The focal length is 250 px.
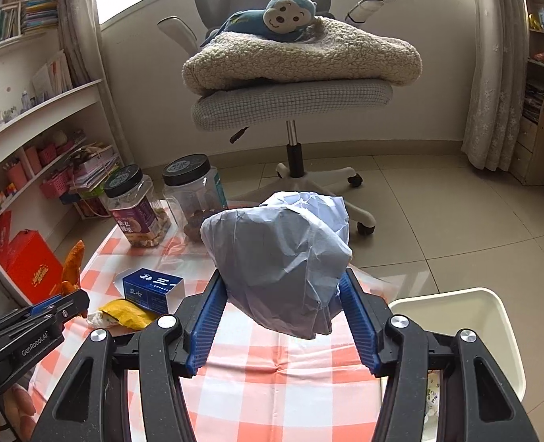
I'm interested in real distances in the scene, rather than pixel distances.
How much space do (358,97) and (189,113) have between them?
102.6 cm

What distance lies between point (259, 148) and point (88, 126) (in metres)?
1.099

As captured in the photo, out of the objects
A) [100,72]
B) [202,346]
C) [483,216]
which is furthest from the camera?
[100,72]

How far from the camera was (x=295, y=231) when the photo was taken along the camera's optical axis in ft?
0.319

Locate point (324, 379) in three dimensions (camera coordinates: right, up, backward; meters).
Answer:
(0.061, -0.196, -0.250)

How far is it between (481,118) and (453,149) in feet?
1.139

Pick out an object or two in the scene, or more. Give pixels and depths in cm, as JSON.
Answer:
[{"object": "office chair", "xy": [293, 102], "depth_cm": 43.4}, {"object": "white bin", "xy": [480, 312], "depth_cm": 27.9}, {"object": "crumpled white paper ball", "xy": [281, 261], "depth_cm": 9.6}]

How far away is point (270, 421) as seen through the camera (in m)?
0.218

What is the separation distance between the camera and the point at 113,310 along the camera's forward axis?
1.098ft

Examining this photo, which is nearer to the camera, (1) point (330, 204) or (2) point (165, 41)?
(1) point (330, 204)

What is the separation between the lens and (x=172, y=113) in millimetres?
1182

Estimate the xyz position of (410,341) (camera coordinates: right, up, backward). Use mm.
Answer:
(43, -39, -61)

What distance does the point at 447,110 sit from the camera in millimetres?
1004

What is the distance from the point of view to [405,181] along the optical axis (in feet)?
3.279

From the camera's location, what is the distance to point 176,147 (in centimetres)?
131.4

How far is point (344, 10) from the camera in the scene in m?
0.791

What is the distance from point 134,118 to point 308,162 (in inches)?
41.41

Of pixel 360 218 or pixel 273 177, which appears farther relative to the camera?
pixel 273 177
